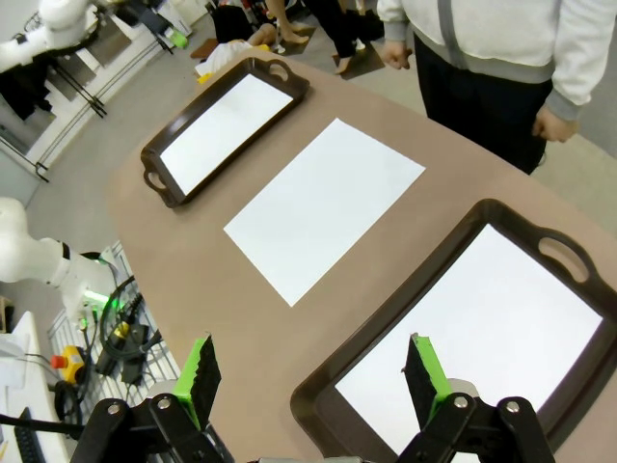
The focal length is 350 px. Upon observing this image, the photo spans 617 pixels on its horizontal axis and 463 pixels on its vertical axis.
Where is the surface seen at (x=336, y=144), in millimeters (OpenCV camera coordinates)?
(48, -172, 603)

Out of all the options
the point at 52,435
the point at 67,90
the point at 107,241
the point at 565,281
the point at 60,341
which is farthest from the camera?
the point at 67,90

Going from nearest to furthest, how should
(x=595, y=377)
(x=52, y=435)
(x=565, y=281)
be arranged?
(x=595, y=377)
(x=565, y=281)
(x=52, y=435)

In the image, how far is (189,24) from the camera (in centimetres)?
339.9

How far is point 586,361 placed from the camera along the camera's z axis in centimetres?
30.9

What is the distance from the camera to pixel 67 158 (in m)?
3.18

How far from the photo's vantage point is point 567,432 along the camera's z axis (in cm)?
27.0

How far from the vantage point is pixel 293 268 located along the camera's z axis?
52.6cm

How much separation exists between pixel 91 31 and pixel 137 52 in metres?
3.69

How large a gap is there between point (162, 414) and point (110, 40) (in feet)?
14.29

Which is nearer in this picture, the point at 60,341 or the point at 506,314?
the point at 506,314

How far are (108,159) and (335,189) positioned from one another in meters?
2.90

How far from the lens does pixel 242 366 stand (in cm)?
48.4

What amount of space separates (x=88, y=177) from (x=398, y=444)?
3.29 metres

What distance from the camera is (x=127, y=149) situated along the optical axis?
8.577 feet

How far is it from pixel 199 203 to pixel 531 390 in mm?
644

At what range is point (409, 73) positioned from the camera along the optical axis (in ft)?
6.00

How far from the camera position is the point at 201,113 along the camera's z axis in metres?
0.81

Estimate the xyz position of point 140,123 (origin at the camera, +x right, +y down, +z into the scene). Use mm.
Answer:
(-1521, -1044, 2741)

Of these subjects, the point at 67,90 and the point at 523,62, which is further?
the point at 67,90

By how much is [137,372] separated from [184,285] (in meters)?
0.28

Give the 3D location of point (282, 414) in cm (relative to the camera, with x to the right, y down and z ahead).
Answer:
(-3.7, 23.5, 43.1)
